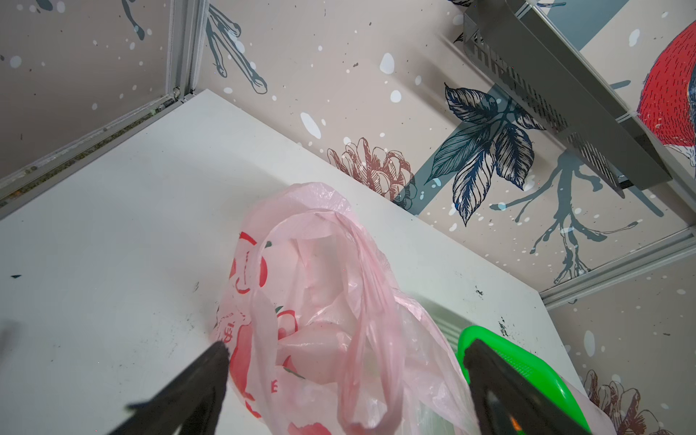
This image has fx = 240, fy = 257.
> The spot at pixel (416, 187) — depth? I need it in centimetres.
The camera is 65.0 cm from the spot at pixel (416, 187).
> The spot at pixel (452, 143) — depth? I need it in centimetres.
The camera is 57.0 cm from the spot at pixel (452, 143).
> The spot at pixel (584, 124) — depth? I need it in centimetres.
The camera is 35.3 cm from the spot at pixel (584, 124).
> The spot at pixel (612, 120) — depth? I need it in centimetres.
The camera is 34.0 cm from the spot at pixel (612, 120).
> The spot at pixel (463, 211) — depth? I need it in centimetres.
The camera is 68.4 cm from the spot at pixel (463, 211).
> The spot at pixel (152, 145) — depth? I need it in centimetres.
The camera is 37.8 cm from the spot at pixel (152, 145).
